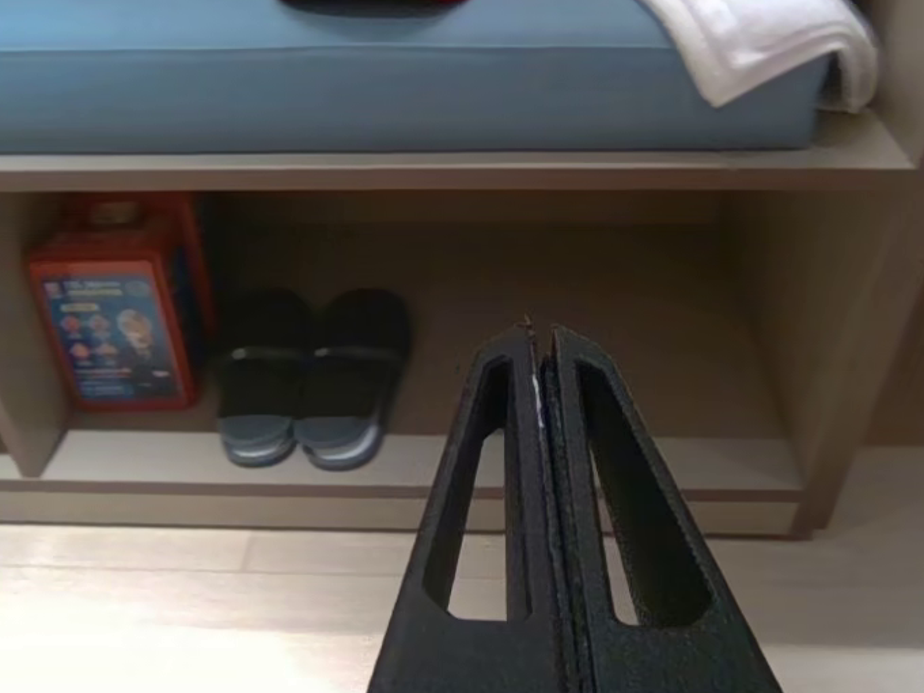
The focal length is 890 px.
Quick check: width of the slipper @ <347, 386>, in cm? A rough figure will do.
10 cm

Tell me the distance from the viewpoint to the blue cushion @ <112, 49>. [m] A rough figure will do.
0.64 m

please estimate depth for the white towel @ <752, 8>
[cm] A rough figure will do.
61 cm

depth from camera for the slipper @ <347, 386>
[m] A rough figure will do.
0.95 m

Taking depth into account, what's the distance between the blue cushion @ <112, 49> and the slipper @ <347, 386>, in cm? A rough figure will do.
42 cm

